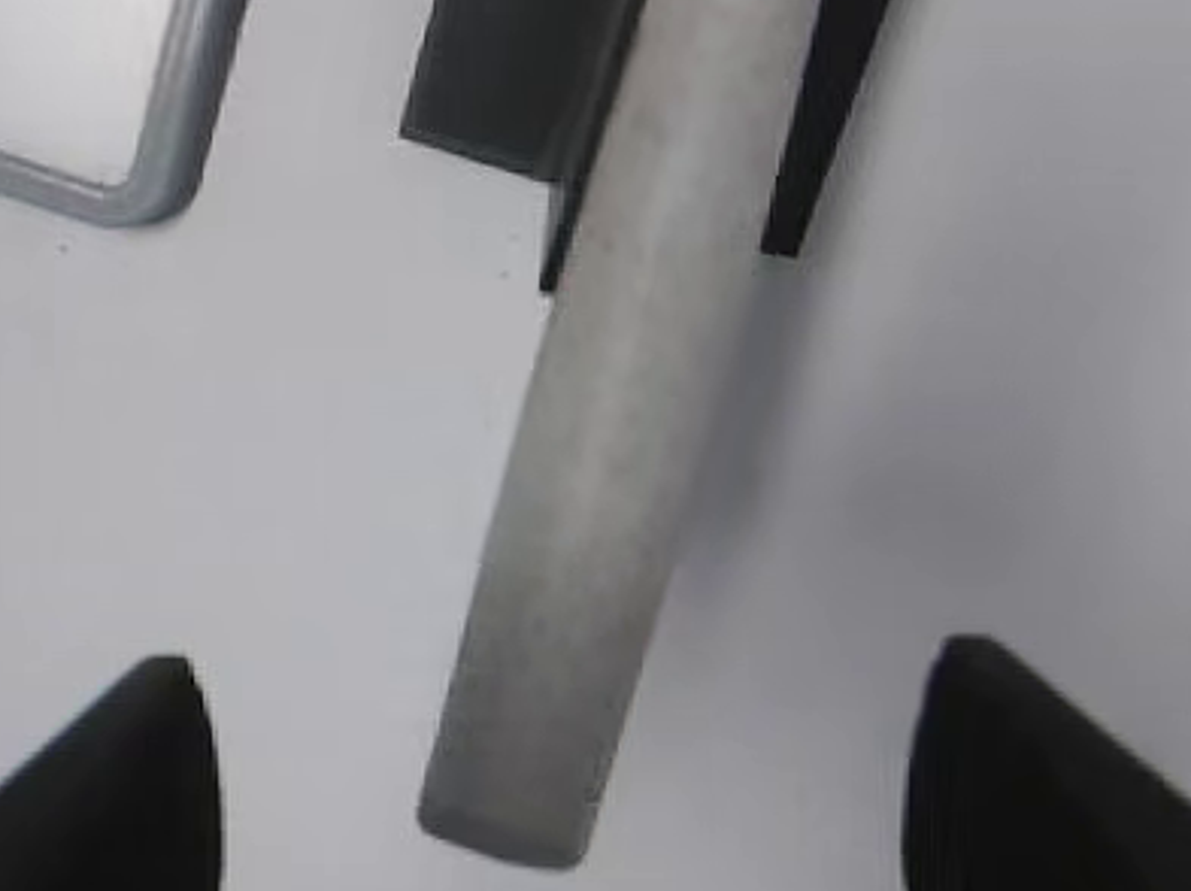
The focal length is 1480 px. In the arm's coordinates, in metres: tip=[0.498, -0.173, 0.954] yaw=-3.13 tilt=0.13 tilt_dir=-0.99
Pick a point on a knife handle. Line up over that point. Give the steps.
Knife handle: pixel (628, 368)
Where the gripper would land: (586, 640)
Offset right in the picture ≈ 0.003 m
Offset up in the picture ≈ 0.027 m
Picture right, in the arm's axes = (cos(yaw), sin(yaw)) = (cos(-3.13), sin(-3.13)) = (-1.000, -0.012)
Picture up, in the arm's axes = (-sin(yaw), cos(yaw)) = (0.012, -1.000)
Move = offset right · picture right + offset up · picture up = 0.003 · (-1.000, -0.012) + 0.027 · (0.012, -1.000) = (-0.003, -0.027) m
Goal = tip + move = (0.498, -0.173) + (-0.003, -0.027) = (0.495, -0.200) m
Length of the move = √((-0.003)² + (-0.027)²) = 0.027 m
Lined up before moving (within 0.02 m)? 0.027 ≥ 0.02, so no
